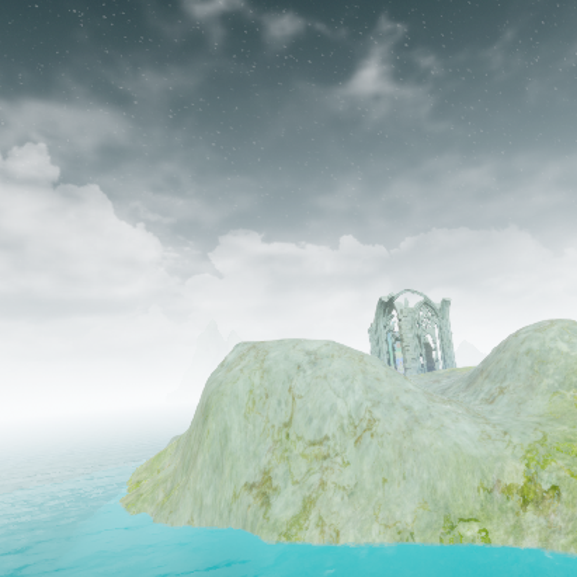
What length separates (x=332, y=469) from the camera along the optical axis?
18551 mm

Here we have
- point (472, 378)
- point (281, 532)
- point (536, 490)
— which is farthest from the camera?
point (472, 378)

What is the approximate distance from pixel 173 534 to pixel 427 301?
121 ft

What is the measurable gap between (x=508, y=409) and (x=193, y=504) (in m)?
15.6

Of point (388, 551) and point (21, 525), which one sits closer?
point (388, 551)

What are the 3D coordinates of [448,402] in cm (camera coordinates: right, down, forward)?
(759, 549, 2011)

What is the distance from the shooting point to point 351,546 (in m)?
15.4

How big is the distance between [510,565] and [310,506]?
7.69 m

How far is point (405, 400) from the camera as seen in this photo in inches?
772

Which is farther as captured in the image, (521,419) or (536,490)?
(521,419)

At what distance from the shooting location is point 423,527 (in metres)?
15.2

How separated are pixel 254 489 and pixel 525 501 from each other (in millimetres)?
11143

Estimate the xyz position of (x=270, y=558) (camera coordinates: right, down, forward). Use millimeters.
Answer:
(-643, 10226, 16098)

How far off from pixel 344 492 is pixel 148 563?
9487 mm

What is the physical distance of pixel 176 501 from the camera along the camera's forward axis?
2180cm

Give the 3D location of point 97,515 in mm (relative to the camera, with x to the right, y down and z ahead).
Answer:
(-11266, 13798, 26784)

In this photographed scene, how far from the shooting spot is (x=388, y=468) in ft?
56.7

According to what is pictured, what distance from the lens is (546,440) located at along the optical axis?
52.3 feet

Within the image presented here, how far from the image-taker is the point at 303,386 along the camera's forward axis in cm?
2186

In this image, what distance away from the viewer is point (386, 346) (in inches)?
2078

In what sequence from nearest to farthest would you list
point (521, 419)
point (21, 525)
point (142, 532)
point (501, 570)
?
point (501, 570) → point (521, 419) → point (142, 532) → point (21, 525)

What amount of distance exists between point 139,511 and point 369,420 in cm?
1394

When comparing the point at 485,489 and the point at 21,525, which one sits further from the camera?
the point at 21,525
